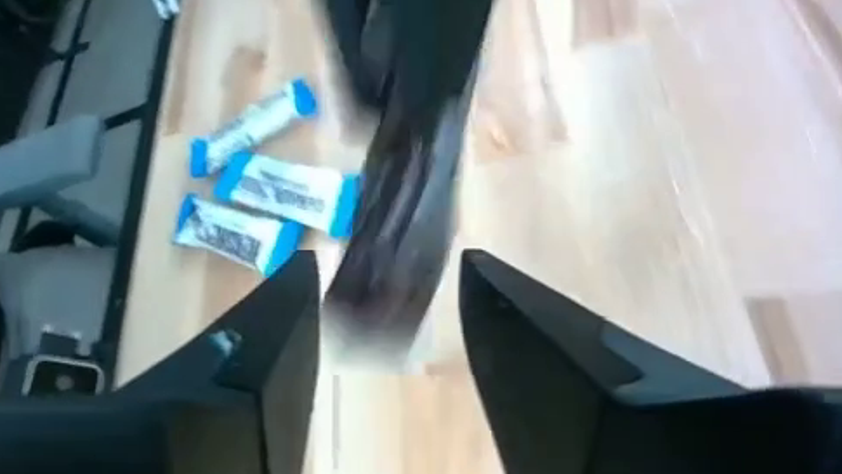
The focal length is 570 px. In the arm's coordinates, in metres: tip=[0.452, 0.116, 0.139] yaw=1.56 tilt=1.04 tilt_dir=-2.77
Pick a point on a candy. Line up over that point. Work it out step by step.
Candy: at (396, 205)
Spot straight below the gripper: (574, 402)
Offset right in the picture ≈ 0.000 m
Offset up in the picture ≈ 0.016 m
Picture right, in the arm's axes = (cos(yaw), sin(yaw)) = (cos(1.56), sin(1.56)) = (0.011, 1.000)
Picture up, in the arm's axes = (-sin(yaw), cos(yaw)) = (-1.000, 0.011)
Move = offset right · picture right + offset up · picture up = 0.000 · (0.011, 1.000) + 0.016 · (-1.000, 0.011) = (-0.016, 0.000) m
New position = tip + move = (0.452, 0.116) + (-0.016, 0.000) = (0.436, 0.116) m
Distance to move = √((-0.016)² + 0.000²) = 0.016 m
Already lined up (within 0.02 m)? 0.016 < 0.02, so yes
